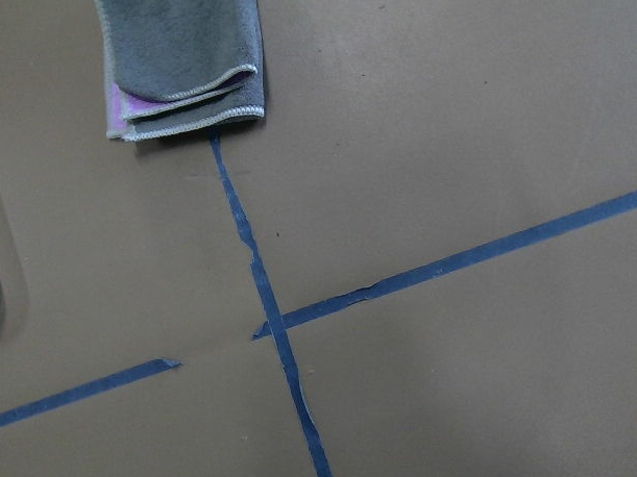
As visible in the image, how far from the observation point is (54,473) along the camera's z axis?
348 mm

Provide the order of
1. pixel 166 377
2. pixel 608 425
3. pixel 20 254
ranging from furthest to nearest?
pixel 20 254 → pixel 166 377 → pixel 608 425

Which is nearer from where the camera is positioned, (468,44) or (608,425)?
(608,425)

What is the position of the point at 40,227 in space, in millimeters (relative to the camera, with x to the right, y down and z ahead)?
(-210, -8, 363)

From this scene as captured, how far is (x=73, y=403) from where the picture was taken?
1.144 feet

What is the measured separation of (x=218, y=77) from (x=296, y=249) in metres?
0.128

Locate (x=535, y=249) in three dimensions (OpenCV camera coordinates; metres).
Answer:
(0.136, 0.007, 0.302)

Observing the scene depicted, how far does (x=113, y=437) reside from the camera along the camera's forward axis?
342mm

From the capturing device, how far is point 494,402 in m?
0.301

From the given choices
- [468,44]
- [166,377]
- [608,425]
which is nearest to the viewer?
[608,425]

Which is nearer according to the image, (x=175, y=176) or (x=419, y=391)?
(x=419, y=391)

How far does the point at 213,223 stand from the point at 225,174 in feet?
0.117

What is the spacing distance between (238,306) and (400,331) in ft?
0.365

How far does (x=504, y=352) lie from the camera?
0.302 meters

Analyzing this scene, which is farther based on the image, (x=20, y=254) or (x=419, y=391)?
(x=20, y=254)

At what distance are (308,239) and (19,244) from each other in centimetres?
22.4

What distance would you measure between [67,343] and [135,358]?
55 millimetres

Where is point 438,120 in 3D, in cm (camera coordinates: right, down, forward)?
(7.9, -7.8, 31.8)

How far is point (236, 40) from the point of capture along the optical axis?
318 mm

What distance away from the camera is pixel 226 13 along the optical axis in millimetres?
325

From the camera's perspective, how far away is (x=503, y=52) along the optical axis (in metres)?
0.314

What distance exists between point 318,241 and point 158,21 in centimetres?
19.4

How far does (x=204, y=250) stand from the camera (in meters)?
0.339
